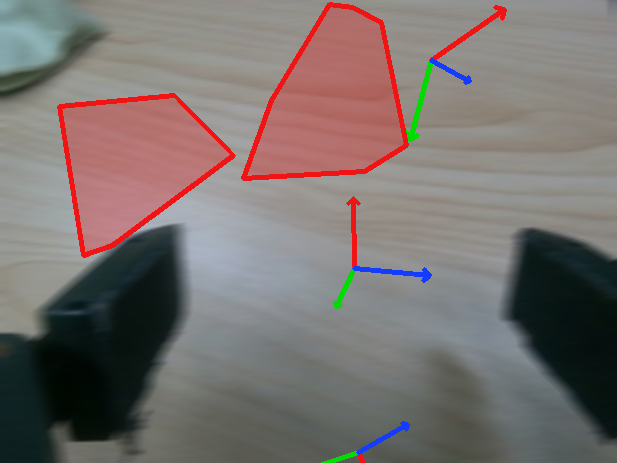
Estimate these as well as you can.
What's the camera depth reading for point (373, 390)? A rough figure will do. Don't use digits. four inches
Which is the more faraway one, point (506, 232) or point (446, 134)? point (446, 134)
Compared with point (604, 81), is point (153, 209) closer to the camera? yes
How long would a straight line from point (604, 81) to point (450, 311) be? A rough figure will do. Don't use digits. six inches
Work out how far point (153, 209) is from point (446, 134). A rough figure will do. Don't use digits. five inches
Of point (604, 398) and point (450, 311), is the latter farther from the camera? yes
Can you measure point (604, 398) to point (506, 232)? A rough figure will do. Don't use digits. three inches
